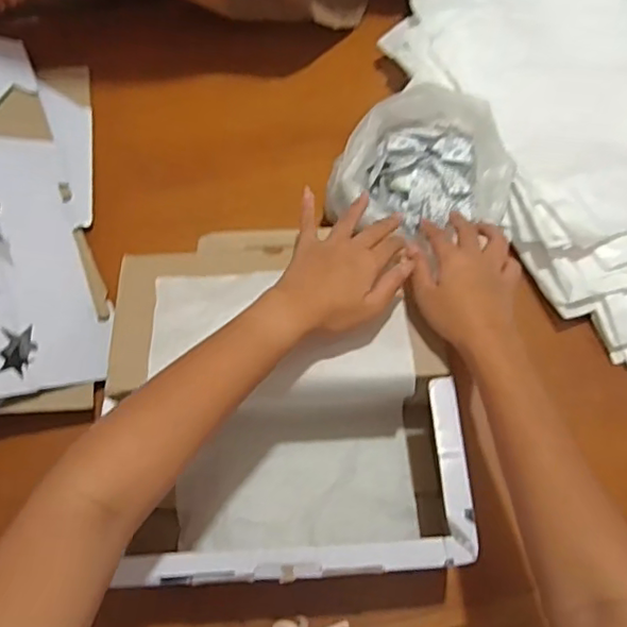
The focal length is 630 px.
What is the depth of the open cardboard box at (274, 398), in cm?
55.0
